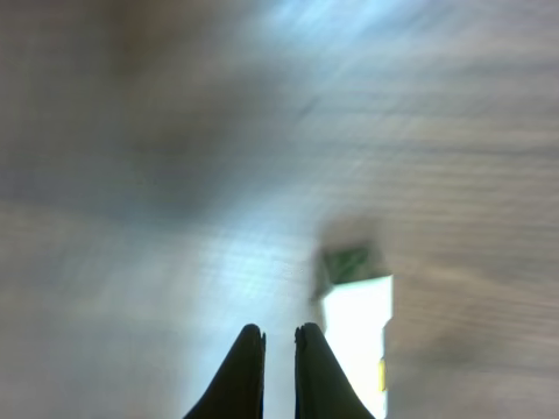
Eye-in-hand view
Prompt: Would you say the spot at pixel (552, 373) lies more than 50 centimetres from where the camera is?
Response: No.

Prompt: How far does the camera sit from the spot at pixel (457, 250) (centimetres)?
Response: 21.3 centimetres.

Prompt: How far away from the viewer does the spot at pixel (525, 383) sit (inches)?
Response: 11.1 inches.

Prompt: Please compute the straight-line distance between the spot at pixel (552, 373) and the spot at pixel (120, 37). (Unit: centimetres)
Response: 35.2 centimetres.

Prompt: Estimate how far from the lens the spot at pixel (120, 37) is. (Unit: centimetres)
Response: 14.4 centimetres.

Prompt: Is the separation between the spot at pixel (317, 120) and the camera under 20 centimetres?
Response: Yes.

